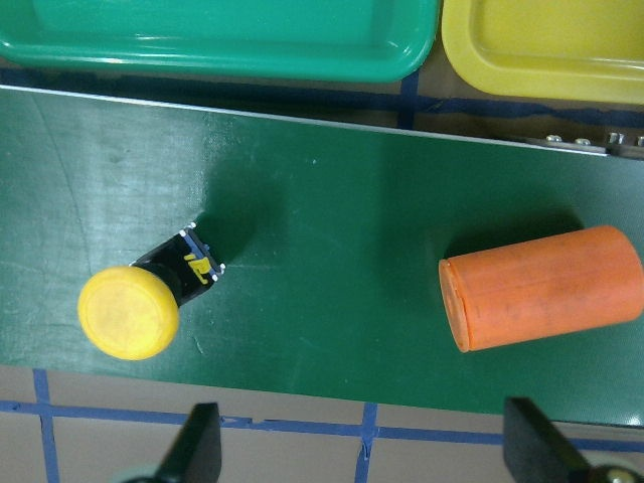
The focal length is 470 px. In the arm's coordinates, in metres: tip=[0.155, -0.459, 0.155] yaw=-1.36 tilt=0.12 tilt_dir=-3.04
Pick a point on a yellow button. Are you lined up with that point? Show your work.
Yellow button: at (128, 311)
Where the gripper would land: (348, 310)
Error right in the picture ≈ -0.091 m
Error up in the picture ≈ 0.025 m
Picture right, in the arm's axes = (cos(yaw), sin(yaw)) = (cos(-1.36), sin(-1.36)) = (0.209, -0.978)
Picture up, in the arm's axes = (-sin(yaw), cos(yaw)) = (0.978, 0.209)
Move = error right × picture right + error up × picture up = -0.091 × (0.209, -0.978) + 0.025 × (0.978, 0.209) = (0.005, 0.094) m
Goal = tip + move = (0.155, -0.459) + (0.005, 0.094) = (0.160, -0.365) m
Length of the move = √(0.005² + 0.094²) = 0.094 m
Lined up (within 0.02 m)? 0.094 ≥ 0.02, so no
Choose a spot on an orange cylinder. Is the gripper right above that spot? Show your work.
Orange cylinder: at (578, 281)
Where the gripper would land: (348, 310)
Error right in the picture ≈ 0.103 m
Error up in the picture ≈ 0.025 m
Picture right, in the arm's axes = (cos(yaw), sin(yaw)) = (cos(-1.36), sin(-1.36)) = (0.209, -0.978)
Picture up, in the arm's axes = (-sin(yaw), cos(yaw)) = (0.978, 0.209)
Move = error right × picture right + error up × picture up = 0.103 × (0.209, -0.978) + 0.025 × (0.978, 0.209) = (0.046, -0.096) m
Goal = tip + move = (0.155, -0.459) + (0.046, -0.096) = (0.201, -0.555) m
Length of the move = √(0.046² + (-0.096)²) = 0.106 m
Lined up (within 0.02 m)? 0.106 ≥ 0.02, so no
